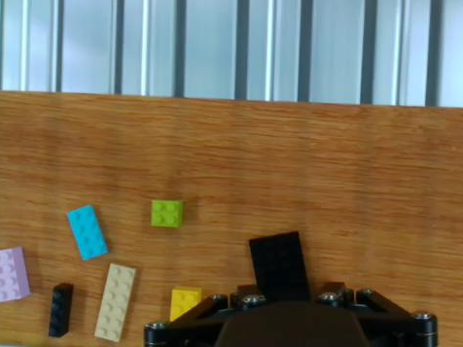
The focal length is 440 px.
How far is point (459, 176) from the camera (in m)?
0.274
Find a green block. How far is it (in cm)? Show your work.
Location: (165, 209)
Edge pixels: (152, 213), (182, 214)
Apparent span = √((182 − 152)² + (214 − 213)²) = 30 px
True span ≈ 1.8 cm
Depth = focal length × true span ÷ apparent span = 440 × 1.8 ÷ 30 = 26.4 cm
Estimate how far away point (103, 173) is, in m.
0.284
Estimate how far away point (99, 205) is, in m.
0.284
